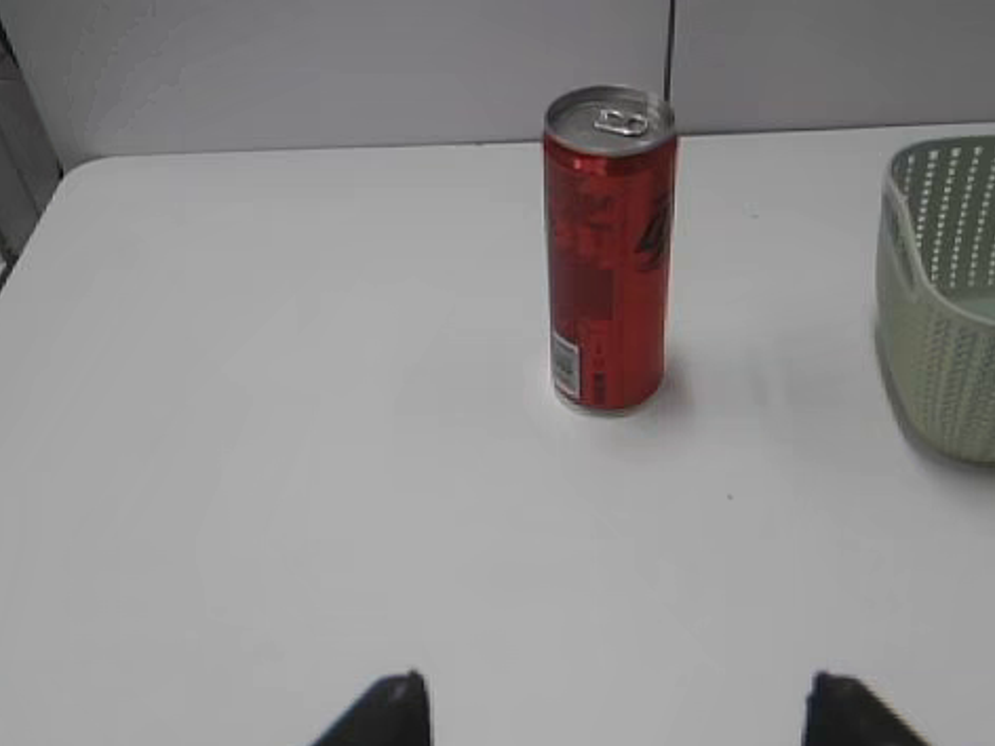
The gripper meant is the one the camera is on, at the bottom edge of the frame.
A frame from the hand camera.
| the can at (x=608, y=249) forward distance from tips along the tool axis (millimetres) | 331 |
